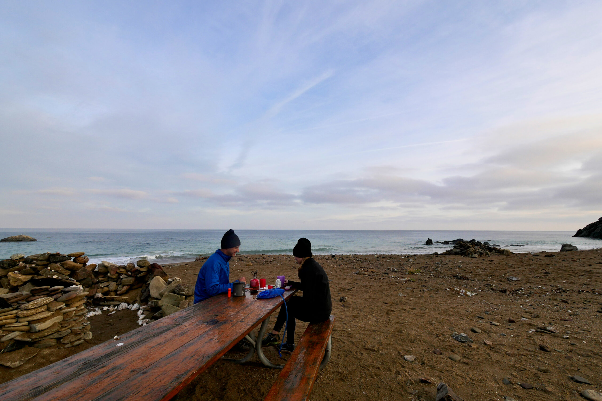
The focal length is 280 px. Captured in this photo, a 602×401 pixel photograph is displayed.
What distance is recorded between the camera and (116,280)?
7852mm

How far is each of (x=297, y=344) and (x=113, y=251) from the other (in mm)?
33284

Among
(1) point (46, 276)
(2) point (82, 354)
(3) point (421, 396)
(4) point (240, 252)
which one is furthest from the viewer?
(4) point (240, 252)

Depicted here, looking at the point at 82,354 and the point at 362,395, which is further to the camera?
the point at 362,395

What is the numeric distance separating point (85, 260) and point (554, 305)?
486 inches

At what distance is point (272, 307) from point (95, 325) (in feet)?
16.8

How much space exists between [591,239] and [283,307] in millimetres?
65861

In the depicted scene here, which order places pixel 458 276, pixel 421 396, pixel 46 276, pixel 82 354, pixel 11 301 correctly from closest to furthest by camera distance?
1. pixel 82 354
2. pixel 421 396
3. pixel 11 301
4. pixel 46 276
5. pixel 458 276

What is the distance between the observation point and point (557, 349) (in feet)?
14.5

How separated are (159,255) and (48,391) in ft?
84.4

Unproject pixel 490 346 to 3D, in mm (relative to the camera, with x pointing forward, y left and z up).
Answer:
(4672, -3216, -2469)

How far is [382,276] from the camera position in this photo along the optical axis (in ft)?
38.5

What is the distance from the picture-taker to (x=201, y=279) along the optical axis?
14.4 ft

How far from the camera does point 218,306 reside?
3.71m

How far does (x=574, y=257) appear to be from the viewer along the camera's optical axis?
594 inches

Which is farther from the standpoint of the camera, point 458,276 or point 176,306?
point 458,276

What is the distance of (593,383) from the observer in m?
3.49

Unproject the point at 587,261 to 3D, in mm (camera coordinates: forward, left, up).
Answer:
(13570, -14073, -3008)

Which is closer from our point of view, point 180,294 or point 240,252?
point 180,294

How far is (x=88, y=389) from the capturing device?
5.95 ft

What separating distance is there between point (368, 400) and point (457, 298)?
5.88 meters

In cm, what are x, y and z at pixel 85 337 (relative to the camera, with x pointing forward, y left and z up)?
(531, 414, -264)

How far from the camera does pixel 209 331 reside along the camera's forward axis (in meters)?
2.85
